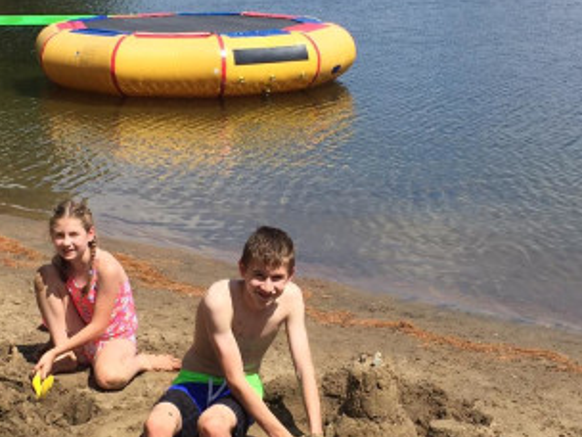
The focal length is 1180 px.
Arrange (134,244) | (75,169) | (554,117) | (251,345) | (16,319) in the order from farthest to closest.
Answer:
(554,117) > (75,169) > (134,244) > (16,319) > (251,345)

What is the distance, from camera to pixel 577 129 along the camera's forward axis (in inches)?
602

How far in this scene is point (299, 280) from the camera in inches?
360

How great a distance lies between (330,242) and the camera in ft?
34.1

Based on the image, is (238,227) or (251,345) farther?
(238,227)

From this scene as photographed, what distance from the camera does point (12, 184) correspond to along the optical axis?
12332 millimetres

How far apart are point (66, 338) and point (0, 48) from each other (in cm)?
1788

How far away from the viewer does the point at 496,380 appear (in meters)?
6.68

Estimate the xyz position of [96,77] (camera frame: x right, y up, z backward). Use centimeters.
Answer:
(-276, 200, -1681)

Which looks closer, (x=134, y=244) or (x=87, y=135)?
(x=134, y=244)

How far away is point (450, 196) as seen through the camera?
11.9 meters

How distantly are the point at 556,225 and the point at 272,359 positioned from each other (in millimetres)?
4856

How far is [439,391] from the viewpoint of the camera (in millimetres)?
5837

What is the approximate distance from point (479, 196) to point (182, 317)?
198 inches

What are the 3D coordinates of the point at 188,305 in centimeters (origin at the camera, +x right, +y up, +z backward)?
(-69, -59, -794)

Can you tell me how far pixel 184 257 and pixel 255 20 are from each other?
10428mm

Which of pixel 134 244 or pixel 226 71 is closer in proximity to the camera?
pixel 134 244

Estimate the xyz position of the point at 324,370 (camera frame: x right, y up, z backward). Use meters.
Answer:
(0.19, -0.85, -6.61)

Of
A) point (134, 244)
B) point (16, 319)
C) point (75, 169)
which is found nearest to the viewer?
point (16, 319)

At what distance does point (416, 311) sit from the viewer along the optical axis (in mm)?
8446

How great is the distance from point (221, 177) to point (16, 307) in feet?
18.4

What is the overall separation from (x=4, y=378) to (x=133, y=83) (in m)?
12.0

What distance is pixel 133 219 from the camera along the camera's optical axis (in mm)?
11179
